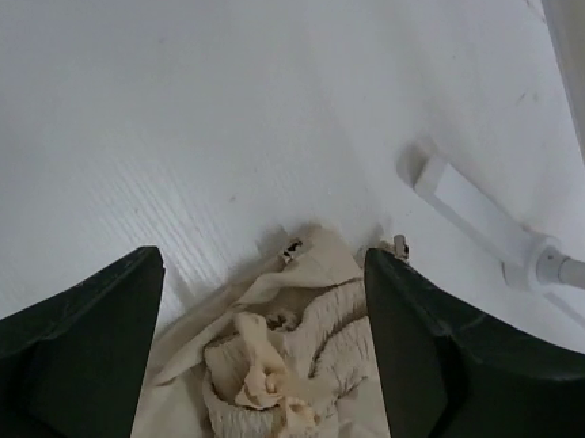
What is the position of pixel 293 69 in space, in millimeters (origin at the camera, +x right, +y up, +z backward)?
(1, 99, -350)

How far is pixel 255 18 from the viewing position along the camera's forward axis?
0.33 metres

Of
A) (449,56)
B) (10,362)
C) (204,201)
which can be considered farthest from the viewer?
(449,56)

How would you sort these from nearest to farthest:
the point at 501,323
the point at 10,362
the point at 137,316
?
the point at 10,362 < the point at 501,323 < the point at 137,316

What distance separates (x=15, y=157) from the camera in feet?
0.89

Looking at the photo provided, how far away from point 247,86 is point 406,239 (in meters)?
0.18

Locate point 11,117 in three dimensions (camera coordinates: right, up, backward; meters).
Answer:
(-0.143, 0.052, -0.267)

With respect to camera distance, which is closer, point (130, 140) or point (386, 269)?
point (386, 269)

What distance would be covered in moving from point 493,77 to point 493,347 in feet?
1.41

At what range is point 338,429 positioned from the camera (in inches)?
14.38

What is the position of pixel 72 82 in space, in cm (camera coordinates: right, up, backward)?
(-11.7, 7.3, -27.9)

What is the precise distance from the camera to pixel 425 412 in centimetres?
9.1

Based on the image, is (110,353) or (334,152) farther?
(334,152)

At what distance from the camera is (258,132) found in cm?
34.2

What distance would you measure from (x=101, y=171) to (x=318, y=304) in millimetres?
158

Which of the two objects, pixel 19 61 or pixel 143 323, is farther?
pixel 19 61

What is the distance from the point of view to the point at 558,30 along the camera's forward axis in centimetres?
50.2

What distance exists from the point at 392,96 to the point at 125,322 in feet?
1.07

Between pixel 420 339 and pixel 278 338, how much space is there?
0.23m

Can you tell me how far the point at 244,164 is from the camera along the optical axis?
1.114 feet

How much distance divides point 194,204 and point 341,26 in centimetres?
16.2

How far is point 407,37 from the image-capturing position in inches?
15.71

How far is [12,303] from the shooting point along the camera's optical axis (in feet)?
0.91
